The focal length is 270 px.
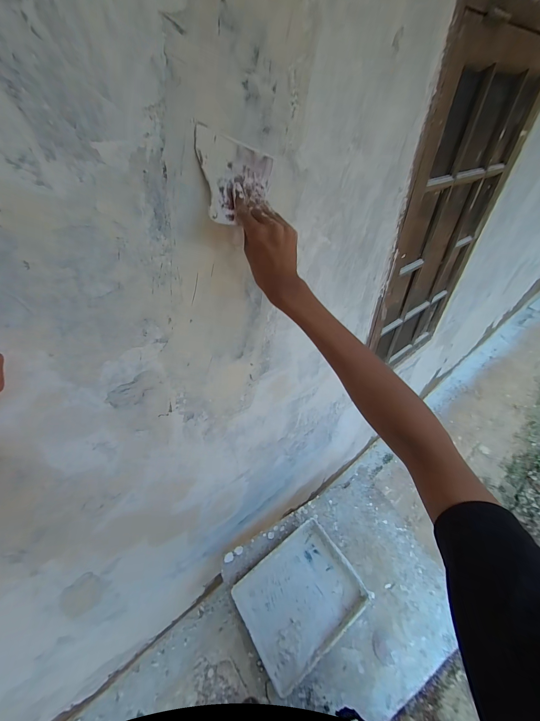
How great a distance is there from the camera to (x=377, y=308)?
849 millimetres

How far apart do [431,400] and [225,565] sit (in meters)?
1.82

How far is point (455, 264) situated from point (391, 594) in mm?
1248

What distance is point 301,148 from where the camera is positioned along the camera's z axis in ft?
1.31

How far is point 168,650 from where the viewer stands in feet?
3.90

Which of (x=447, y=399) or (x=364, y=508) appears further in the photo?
(x=447, y=399)

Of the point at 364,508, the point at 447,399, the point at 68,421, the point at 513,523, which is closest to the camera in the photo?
the point at 513,523

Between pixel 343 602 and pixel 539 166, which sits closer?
pixel 343 602

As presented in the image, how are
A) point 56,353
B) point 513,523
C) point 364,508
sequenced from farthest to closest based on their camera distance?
point 364,508 → point 56,353 → point 513,523

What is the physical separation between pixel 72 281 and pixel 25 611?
0.73m

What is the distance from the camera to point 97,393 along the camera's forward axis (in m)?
0.41

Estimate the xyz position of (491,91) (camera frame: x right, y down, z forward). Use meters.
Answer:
(0.562, -0.682, 0.681)

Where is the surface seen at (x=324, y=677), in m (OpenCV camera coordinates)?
(0.160, 0.937, 0.792)

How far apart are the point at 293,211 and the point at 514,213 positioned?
1359mm

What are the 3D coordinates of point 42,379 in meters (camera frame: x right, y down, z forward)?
(-0.298, 0.025, 0.351)

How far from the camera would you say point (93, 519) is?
1.787ft

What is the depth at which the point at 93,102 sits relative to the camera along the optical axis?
0.835 ft

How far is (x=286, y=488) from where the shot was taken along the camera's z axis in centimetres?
115.6

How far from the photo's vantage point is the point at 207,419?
60.0 centimetres

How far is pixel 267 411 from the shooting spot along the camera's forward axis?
734 mm

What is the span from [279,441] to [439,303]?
0.98 m

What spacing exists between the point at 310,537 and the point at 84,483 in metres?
0.83

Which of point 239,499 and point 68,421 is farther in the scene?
point 239,499
